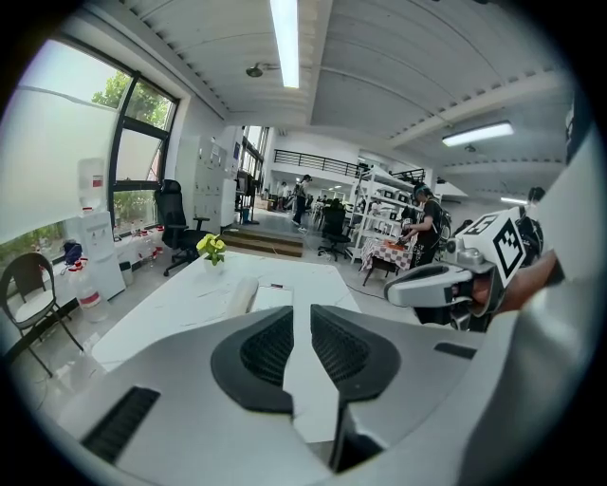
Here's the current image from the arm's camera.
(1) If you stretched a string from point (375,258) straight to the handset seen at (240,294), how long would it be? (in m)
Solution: 2.07 m.
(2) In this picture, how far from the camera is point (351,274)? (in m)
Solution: 2.40 m.
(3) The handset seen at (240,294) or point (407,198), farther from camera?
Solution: Point (407,198).
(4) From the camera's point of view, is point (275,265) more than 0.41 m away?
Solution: Yes.
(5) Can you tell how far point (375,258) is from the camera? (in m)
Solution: 1.99 m.
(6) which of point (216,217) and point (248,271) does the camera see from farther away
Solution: Point (216,217).
